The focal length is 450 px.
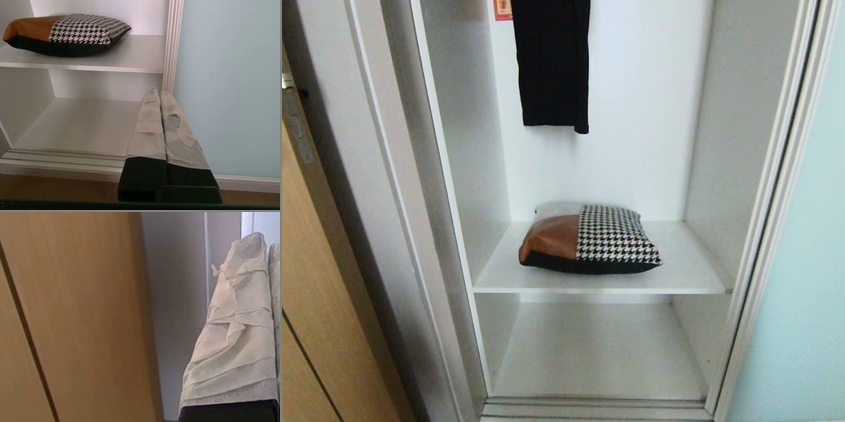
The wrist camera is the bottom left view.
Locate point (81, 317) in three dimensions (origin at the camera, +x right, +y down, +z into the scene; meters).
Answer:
(-0.066, 0.000, 0.554)

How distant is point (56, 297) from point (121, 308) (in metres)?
0.074

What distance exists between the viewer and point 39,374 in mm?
632

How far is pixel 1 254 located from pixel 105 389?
0.231m

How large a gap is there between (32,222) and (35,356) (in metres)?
0.197

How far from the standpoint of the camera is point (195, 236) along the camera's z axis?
63.1 cm

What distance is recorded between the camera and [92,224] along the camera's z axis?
0.470 m

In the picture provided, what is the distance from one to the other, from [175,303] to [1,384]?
10.64 inches

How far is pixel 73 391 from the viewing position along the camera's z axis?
2.129 ft

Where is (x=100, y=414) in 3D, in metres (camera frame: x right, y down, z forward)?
(-0.054, 0.139, 0.684)

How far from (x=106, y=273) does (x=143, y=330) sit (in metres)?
0.097

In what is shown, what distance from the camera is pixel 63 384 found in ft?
2.098

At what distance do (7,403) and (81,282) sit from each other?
0.261 metres

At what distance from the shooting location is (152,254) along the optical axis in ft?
2.156

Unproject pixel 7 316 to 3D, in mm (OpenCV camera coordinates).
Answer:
(-154, -3, 570)

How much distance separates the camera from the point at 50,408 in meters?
0.682

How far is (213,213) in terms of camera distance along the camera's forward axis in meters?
0.607

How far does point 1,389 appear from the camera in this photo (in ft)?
2.188
